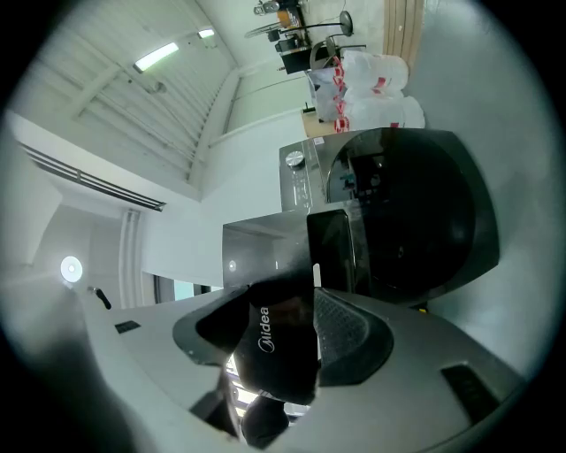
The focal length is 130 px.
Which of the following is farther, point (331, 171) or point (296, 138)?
point (296, 138)

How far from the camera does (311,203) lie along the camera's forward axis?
1.162 ft

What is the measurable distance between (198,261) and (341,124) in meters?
2.041

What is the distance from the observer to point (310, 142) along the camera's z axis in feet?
1.368

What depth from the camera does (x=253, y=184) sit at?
5.118ft

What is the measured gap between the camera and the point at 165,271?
1762 mm

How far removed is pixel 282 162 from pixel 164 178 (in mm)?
1672

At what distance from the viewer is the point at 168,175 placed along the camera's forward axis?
4.263ft

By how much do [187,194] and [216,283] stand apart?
1.243 m

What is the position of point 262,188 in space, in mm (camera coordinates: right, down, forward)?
(-235, -406, 1511)

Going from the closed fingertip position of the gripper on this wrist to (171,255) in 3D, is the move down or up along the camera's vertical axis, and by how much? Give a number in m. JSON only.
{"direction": "down", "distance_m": 0.476}

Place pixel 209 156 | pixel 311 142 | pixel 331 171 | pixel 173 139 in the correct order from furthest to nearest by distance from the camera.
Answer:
pixel 209 156, pixel 173 139, pixel 311 142, pixel 331 171

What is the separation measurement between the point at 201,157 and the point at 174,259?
68.40 inches

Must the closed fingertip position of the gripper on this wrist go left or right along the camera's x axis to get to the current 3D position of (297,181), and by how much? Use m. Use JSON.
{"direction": "right", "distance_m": 0.052}

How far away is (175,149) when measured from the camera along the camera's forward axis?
159.5cm

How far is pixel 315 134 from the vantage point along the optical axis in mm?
1430

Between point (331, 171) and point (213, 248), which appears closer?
point (331, 171)

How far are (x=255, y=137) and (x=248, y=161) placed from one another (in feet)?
1.471

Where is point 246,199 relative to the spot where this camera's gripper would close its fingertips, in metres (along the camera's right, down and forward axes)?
(-0.422, -0.332, 1.435)

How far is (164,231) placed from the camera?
1.974 metres

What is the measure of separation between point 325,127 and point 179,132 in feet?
7.435

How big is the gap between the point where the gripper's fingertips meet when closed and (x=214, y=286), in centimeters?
169.4

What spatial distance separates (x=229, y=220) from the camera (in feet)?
5.086

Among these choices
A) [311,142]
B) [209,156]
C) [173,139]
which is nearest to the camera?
[311,142]

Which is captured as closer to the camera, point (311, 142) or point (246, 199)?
point (311, 142)

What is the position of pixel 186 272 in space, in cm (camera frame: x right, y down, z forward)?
(-137.5, 71.4, 160.0)

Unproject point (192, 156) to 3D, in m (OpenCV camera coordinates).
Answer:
(-1.569, -1.165, 1.925)
